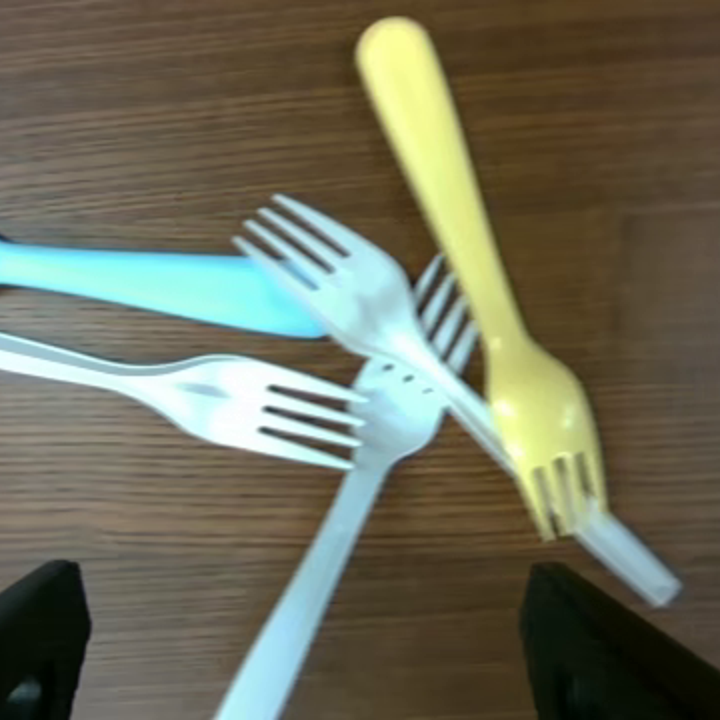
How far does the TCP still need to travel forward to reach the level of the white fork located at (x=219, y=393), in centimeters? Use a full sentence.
Along the tool axis, the white fork located at (x=219, y=393) sits beyond the tool tip by 9.7 cm.

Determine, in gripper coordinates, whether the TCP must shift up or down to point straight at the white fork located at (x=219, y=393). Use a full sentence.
To aim directly at the white fork located at (x=219, y=393), the end effector must shift, in its own frame, down.

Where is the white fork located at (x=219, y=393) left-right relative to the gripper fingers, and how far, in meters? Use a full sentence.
Seen from the wrist camera, the white fork located at (x=219, y=393) is offset from the fingertips by 0.026 m to the left.

